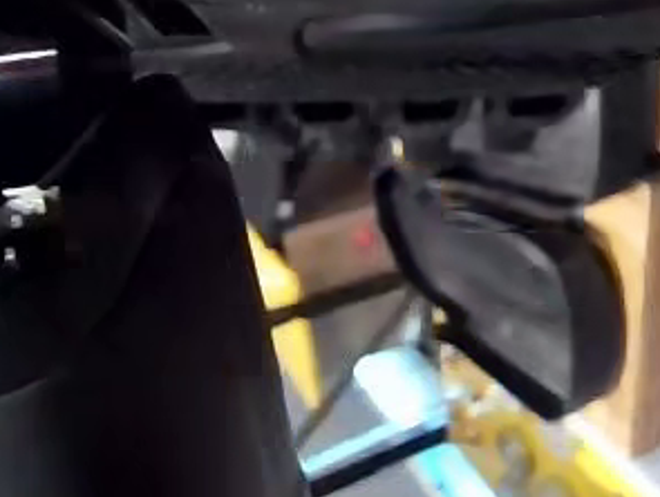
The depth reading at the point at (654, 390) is 445 mm.
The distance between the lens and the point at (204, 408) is 68 mm.
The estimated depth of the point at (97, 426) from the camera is 57 mm.
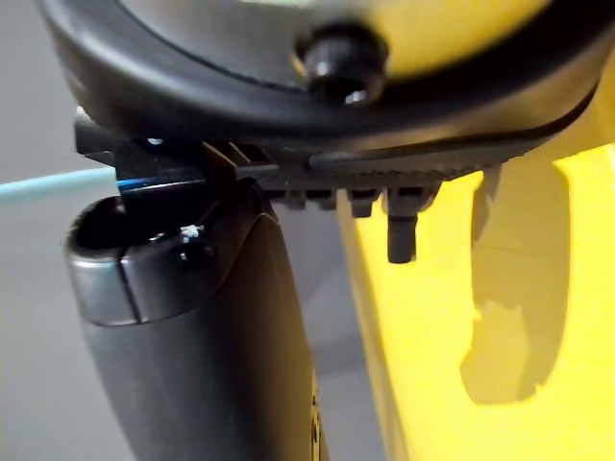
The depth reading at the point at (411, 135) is 64 mm.
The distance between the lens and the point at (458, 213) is 136 mm.
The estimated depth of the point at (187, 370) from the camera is 51 mm.
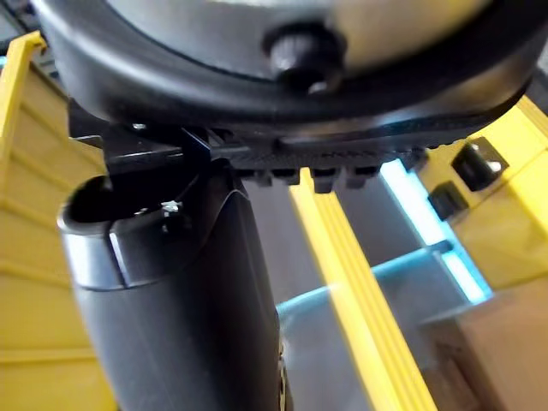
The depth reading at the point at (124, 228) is 49 mm.
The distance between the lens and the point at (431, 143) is 73 mm.
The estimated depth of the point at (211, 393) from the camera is 63 mm.
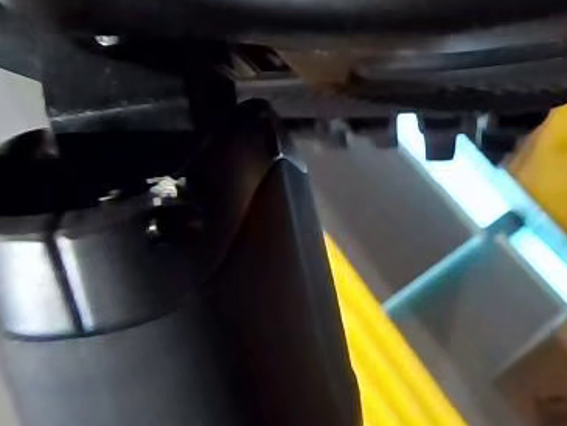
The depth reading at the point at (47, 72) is 66 mm.
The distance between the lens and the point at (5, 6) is 66 mm.
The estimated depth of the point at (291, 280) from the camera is 72 mm.
